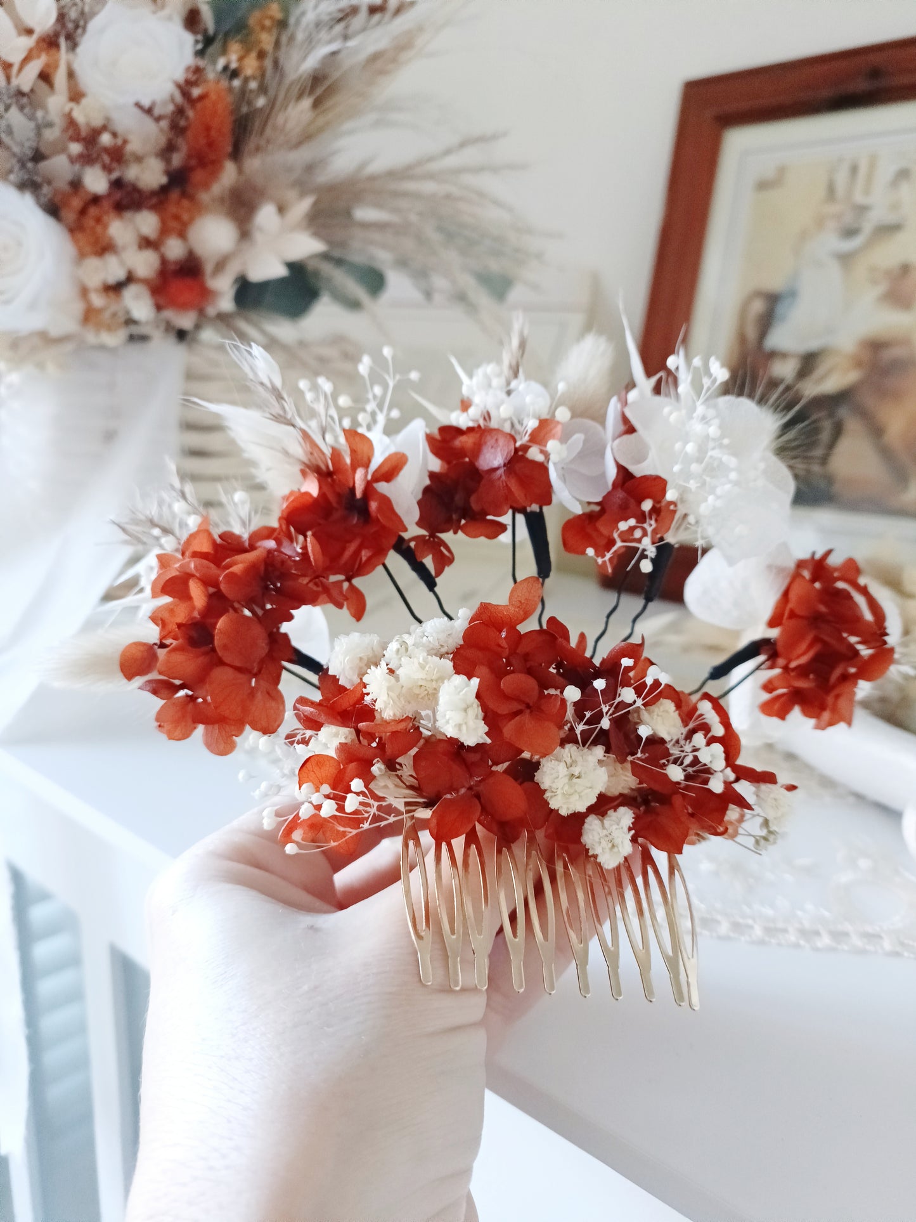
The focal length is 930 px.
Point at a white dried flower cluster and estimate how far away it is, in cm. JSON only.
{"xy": [709, 457], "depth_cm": 19.5}
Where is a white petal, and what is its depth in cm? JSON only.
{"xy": [736, 588], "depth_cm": 24.6}
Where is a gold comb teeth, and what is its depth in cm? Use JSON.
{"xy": [537, 903], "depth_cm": 20.2}
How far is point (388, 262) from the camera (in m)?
0.308
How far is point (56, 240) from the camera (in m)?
0.271
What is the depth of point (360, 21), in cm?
27.4
